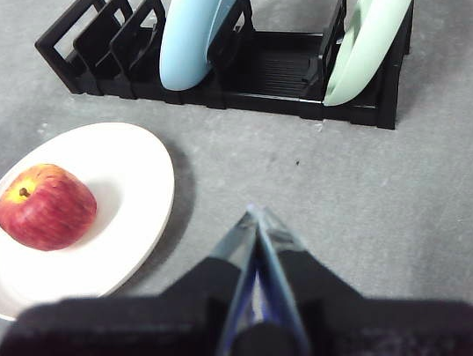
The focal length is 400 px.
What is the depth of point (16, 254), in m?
0.369
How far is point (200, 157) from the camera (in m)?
0.404
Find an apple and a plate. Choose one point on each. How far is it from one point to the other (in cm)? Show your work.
Apple: pixel (47, 208), depth ≈ 32.2 cm
Plate: pixel (120, 159), depth ≈ 41.7 cm
Difference in the image plane ≈ 4.3 cm
Depth difference = 41.7 - 32.2 = 9.5 cm
Distance = sqrt(difference in the image plane^2 + depth difference^2) = sqrt(4.3^2 + 9.5^2) = 10.4 cm
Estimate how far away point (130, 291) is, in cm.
33.1
